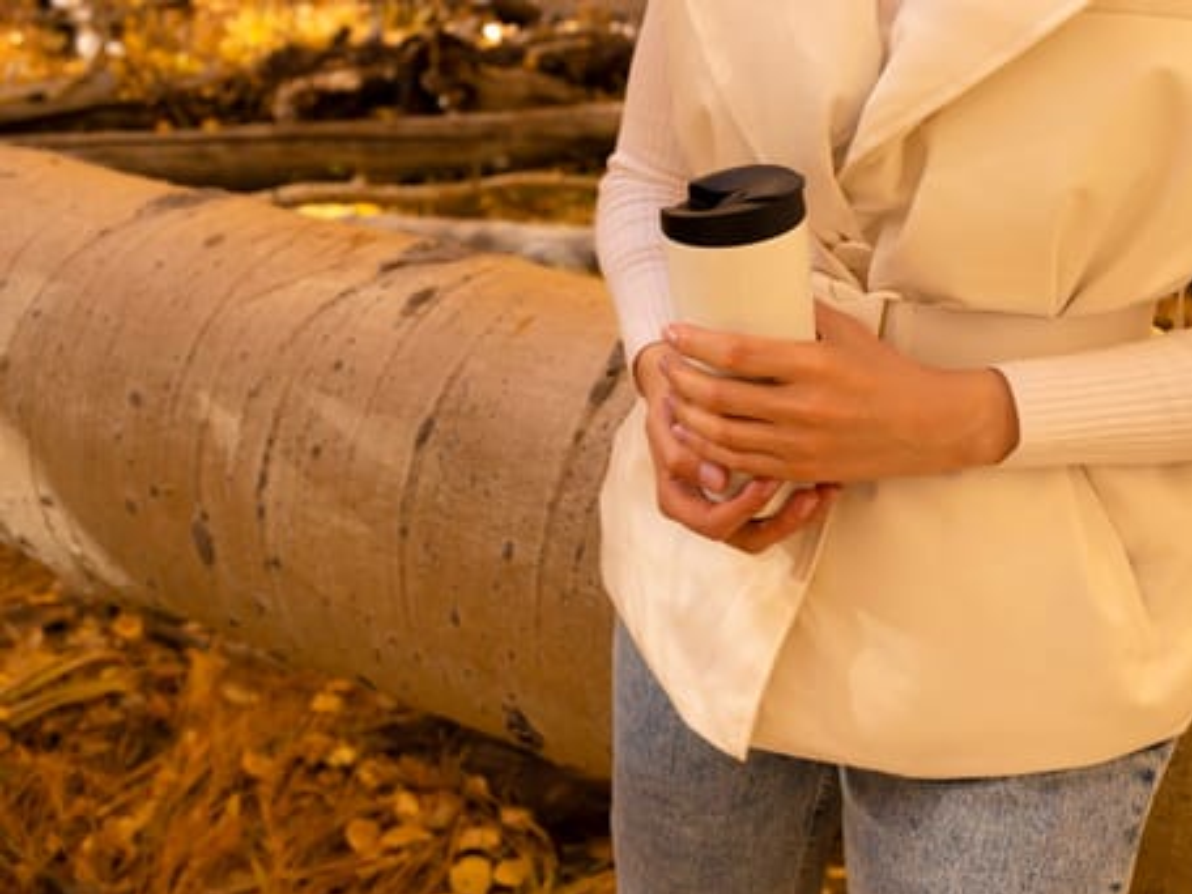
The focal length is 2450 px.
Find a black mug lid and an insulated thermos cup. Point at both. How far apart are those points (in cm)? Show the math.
Black mug lid: pixel (738, 207), depth ≈ 129.1 cm
Insulated thermos cup: pixel (743, 260), depth ≈ 130.8 cm
Gap in the image plane ≈ 2.6 cm
Depth gap = 130.8 − 129.1 = 1.7 cm
Distance = √(gap in the image plane² + depth gap²) = √(2.6² + 1.7²) = 3.1 cm
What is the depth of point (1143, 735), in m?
1.441
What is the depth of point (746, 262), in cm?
130.9
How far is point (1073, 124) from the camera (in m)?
1.293
